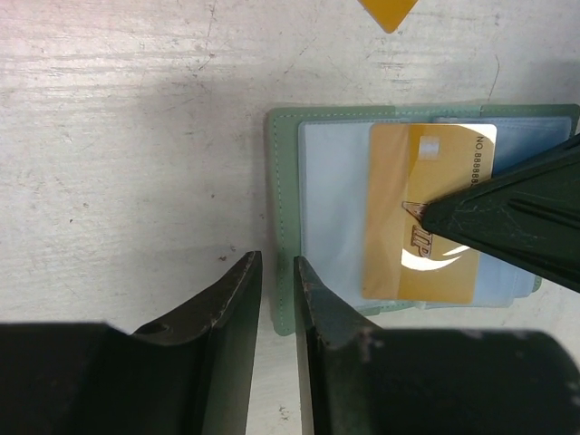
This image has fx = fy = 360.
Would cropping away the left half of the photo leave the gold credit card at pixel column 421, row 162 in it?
Yes.

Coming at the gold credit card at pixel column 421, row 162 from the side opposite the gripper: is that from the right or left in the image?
Right.

